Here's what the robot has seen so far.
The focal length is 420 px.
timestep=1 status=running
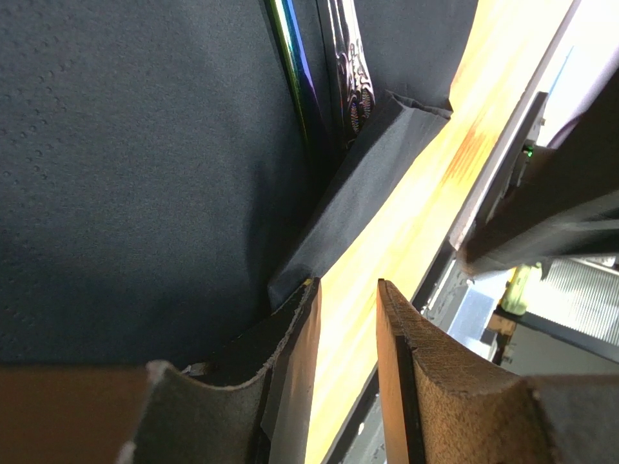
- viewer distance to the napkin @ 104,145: 7.5 cm.
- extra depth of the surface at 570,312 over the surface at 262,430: 376.2 cm.
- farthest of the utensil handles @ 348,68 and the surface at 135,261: The utensil handles @ 348,68.
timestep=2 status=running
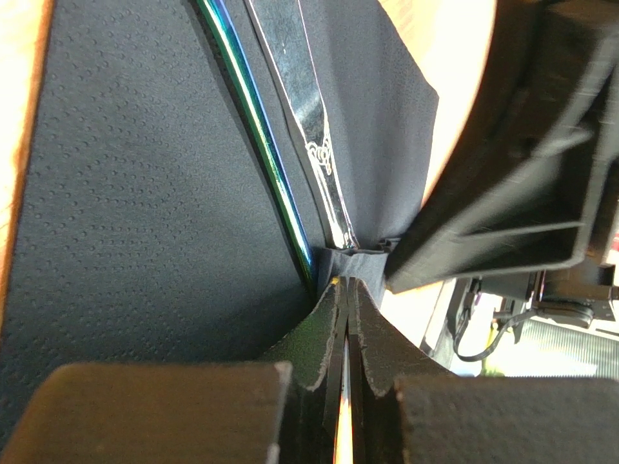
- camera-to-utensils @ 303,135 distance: 12.0 cm.
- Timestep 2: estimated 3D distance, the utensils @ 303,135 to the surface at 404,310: 17.2 cm.
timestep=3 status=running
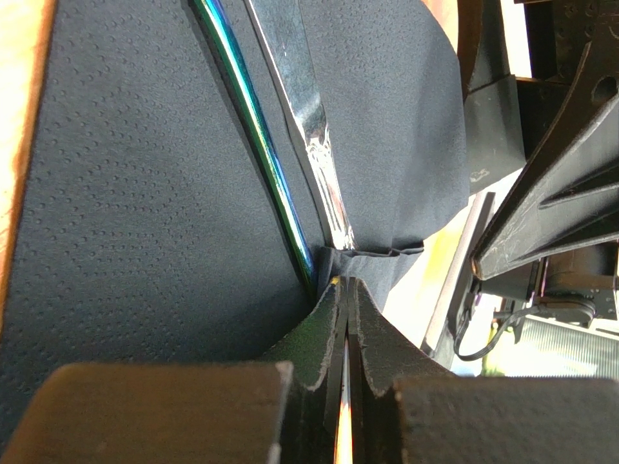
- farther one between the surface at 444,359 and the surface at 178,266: The surface at 444,359.
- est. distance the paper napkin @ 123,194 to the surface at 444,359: 39.2 cm.
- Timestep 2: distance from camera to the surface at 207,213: 9.6 cm.
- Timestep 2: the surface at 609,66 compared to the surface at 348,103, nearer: The surface at 609,66.
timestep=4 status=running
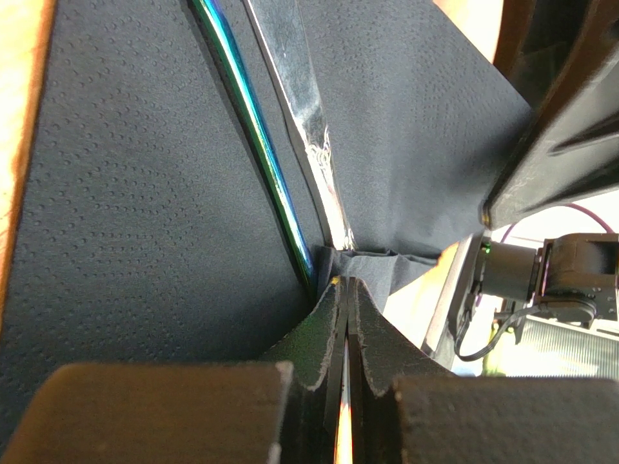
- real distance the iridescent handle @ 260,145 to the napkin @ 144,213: 3.3 cm.
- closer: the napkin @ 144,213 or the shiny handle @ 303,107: The napkin.
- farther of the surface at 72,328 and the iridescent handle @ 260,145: The iridescent handle @ 260,145.
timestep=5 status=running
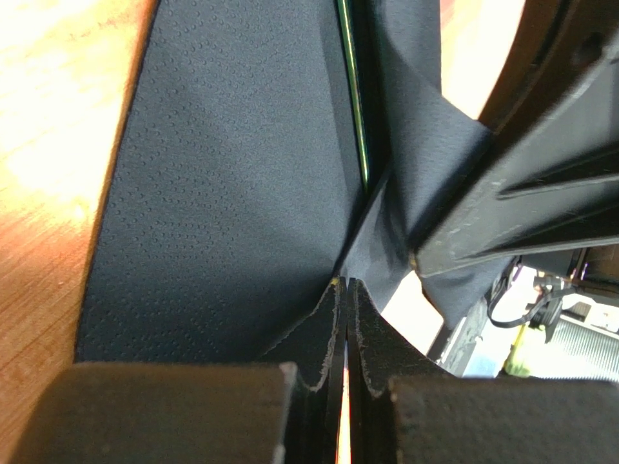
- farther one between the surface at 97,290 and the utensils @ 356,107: The utensils @ 356,107.
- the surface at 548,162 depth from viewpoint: 12.1 cm.
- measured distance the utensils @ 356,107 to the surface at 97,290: 8.4 cm.
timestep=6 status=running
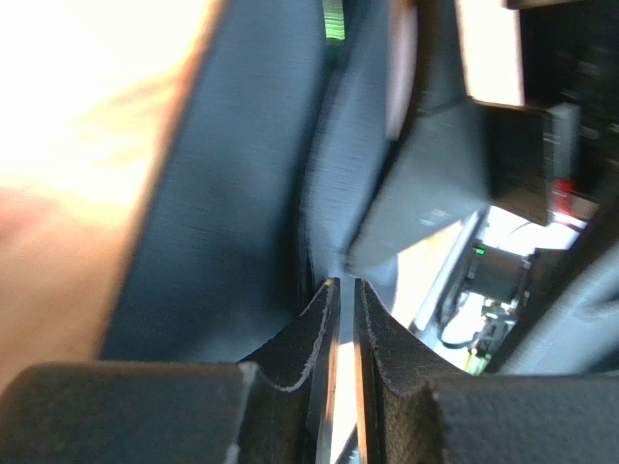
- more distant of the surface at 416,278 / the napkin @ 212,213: The surface at 416,278.
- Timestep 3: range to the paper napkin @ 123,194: 7.6 cm.
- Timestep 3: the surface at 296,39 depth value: 10.4 cm.
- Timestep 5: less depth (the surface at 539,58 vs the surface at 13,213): The surface at 13,213.
